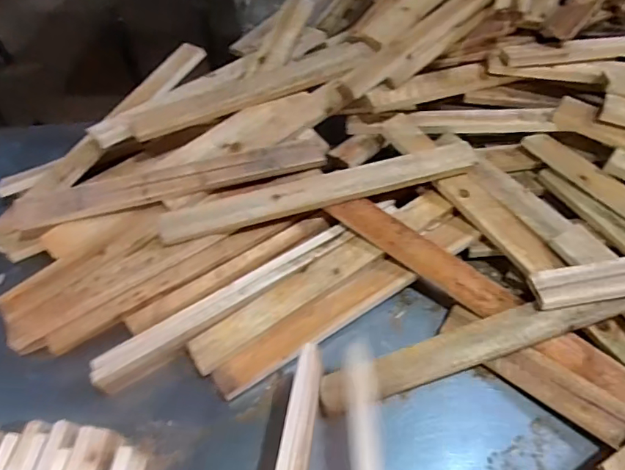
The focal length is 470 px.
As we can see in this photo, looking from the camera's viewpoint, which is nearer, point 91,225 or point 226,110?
point 91,225

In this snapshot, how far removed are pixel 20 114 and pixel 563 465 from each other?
2.384 m

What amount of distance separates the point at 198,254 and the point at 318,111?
1.091 feet

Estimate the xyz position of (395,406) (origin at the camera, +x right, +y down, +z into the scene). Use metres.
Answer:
(0.105, 0.218, 0.597)

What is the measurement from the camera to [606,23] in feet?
3.386

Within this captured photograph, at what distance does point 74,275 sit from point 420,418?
0.549 m

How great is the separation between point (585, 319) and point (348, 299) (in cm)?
30.9

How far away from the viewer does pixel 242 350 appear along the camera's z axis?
63.7 centimetres

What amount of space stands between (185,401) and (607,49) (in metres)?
0.959

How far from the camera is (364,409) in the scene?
19.53 inches

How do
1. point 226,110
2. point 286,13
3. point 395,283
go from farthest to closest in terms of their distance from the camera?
point 286,13
point 226,110
point 395,283

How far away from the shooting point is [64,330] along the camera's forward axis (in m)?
0.653

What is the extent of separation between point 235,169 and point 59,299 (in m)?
0.321

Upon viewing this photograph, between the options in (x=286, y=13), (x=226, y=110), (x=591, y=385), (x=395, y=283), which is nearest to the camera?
(x=591, y=385)

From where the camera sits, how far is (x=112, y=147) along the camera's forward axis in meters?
0.830

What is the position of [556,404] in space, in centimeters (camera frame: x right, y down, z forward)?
(29.7, 20.6, 57.3)

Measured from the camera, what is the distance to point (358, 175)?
740 millimetres

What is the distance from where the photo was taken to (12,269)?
77.1 cm

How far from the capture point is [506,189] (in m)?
0.753

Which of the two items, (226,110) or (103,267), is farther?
(226,110)

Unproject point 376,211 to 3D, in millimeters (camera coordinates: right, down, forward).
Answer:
(97, -35, 711)

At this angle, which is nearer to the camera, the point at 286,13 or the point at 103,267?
the point at 103,267

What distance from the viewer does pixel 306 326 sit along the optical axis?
0.661 m
